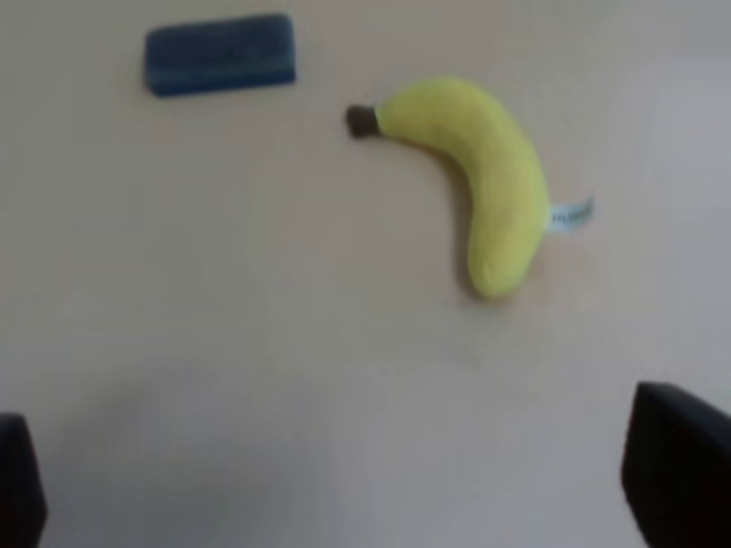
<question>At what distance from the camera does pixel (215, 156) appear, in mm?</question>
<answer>506 mm</answer>
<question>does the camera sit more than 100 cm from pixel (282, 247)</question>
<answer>no</answer>
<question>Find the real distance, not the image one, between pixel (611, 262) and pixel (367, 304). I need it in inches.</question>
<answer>6.3 in</answer>
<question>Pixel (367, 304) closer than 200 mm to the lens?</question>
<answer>no</answer>
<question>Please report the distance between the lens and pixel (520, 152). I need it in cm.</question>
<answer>44.0 cm</answer>
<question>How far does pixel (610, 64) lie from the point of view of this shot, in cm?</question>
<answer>54.4 cm</answer>
